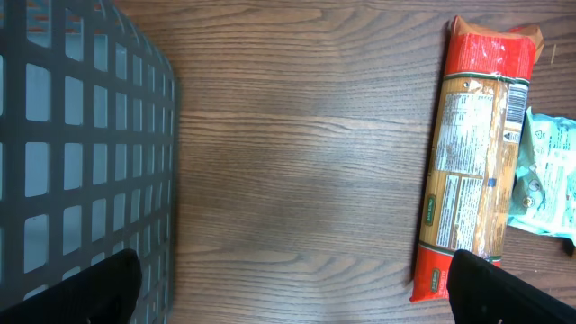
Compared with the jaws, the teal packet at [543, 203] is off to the right.
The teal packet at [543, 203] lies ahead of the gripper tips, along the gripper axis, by 17.4 centimetres.
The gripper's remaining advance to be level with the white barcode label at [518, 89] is 22.0 centimetres.
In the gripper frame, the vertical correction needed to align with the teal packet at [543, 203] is 9.3 centimetres down.
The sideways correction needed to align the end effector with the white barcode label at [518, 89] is 22.9 centimetres to the right.
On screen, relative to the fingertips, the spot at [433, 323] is lower.
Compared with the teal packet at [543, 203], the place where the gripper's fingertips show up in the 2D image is lower.
